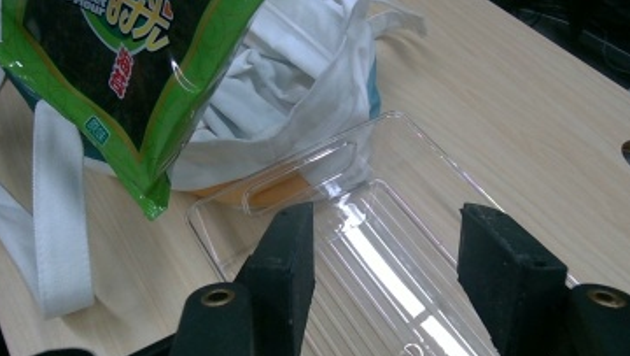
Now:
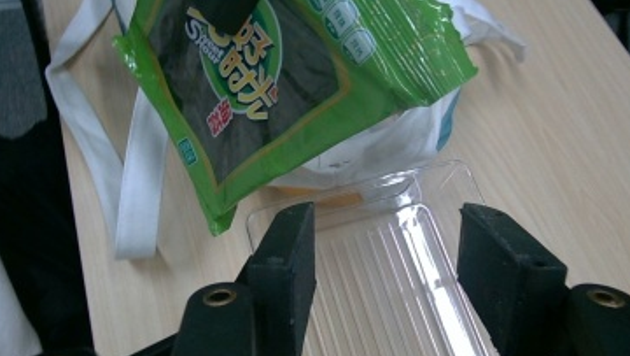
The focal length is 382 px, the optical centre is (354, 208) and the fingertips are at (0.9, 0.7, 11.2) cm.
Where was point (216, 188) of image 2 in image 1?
[137, 155]
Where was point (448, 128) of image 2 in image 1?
[377, 99]
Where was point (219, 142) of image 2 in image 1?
[128, 101]
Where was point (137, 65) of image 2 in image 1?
[21, 63]
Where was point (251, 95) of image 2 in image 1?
[146, 25]
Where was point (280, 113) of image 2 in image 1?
[180, 29]
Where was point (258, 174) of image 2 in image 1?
[175, 107]
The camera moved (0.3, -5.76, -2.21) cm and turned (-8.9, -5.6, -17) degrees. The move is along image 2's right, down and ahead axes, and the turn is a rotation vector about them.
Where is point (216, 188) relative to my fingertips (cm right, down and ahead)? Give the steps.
Match in image 1: (137, 155)
Lens distortion: small
Without the rotation = (137, 155) rotated by (8.9, 5.6, 17) degrees = (208, 41)
Disparity in y = 41 - 188 = -147 px
Pixels from centre = 41 - 208 = -167 px
Depth = (focal length * move down - pixels from centre * move ahead) / disparity = (382 * (-5.76) - (-167) * (-2.21)) / (-147) = (-2200.32 - 369.07) / (-147) = -2569.39 / (-147) = 17.5 cm
Right of the camera = (x - centre x) * depth / focal length = (216 - 354) * 17.5 / 382 = -6.3 cm
Down from the camera = (y - centre y) * depth / focal length = (188 - 208) * 17.5 / 382 = -0.9 cm
Offset = (right, down, depth) - fingertips = (-6.3, -0.9, 17.5) - (0.9, 0.7, 11.2) = (-7.2, -1.6, 6.3) cm
Between the fingers? no
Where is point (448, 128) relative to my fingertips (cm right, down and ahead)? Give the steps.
Match in image 1: (377, 99)
Lens distortion: small
Without the rotation = (377, 99) rotated by (8.9, 5.6, 17) degrees = (459, 48)
Disparity in y = 48 - 128 = -80 px
Pixels from centre = 48 - 208 = -160 px
Depth = (focal length * move down - pixels from centre * move ahead) / disparity = (382 * (-5.76) - (-160) * (-2.21)) / (-80) = (-2200.32 - 353.6) / (-80) = -2553.92 / (-80) = 31.9 cm
Right of the camera = (x - centre x) * depth / focal length = (448 - 354) * 31.9 / 382 = 7.8 cm
Down from the camera = (y - centre y) * depth / focal length = (128 - 208) * 31.9 / 382 = -6.7 cm
Offset = (right, down, depth) - fingertips = (7.8, -6.7, 31.9) - (0.9, 0.7, 11.2) = (6.9, -7.4, 20.7) cm
Between the fingers? no
